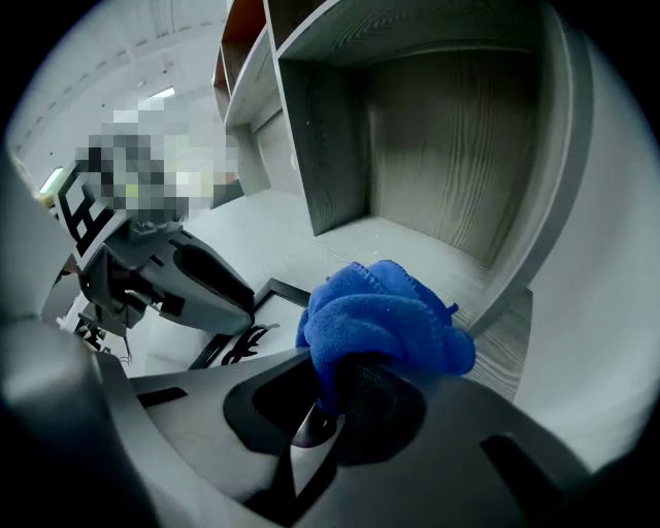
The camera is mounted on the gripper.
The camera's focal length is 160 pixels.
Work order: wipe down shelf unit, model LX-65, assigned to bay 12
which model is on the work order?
The work order lists model LX-65.
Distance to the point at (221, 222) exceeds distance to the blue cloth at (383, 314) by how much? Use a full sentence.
The point at (221, 222) is farther from the camera than the blue cloth at (383, 314) by 370mm.
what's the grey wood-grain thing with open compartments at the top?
a shelf unit
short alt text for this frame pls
Wrist view of robot grippers by a grey shelf
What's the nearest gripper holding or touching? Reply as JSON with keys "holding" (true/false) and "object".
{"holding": true, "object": "blue cloth"}
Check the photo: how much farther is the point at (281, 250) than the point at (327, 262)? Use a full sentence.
The front-to-back separation from the point at (327, 262) back to the point at (281, 250) is 42mm.
